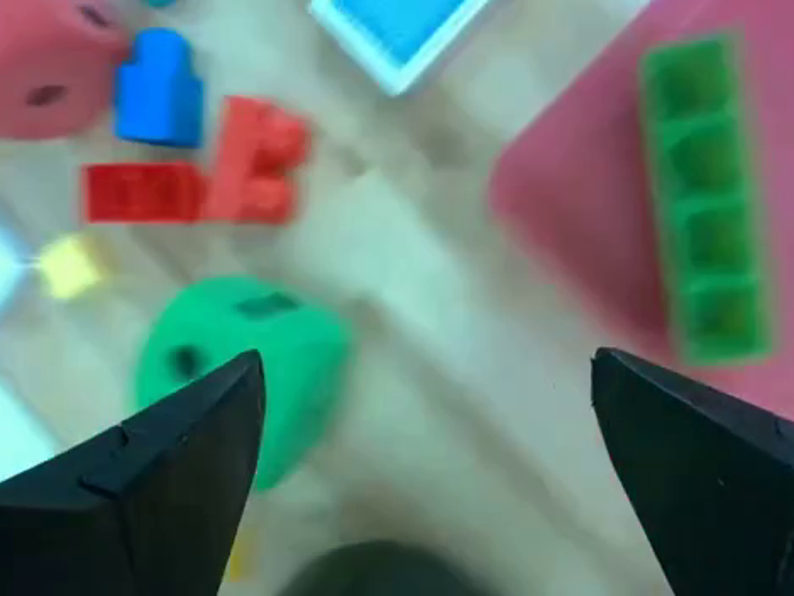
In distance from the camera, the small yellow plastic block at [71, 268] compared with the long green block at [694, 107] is farther.
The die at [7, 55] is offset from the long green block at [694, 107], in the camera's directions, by 11.6 inches left, 1.5 inches up and 1.5 inches forward.
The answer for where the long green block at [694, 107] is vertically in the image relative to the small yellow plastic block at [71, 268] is up.
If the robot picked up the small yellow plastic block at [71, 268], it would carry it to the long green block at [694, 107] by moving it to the right in the frame.
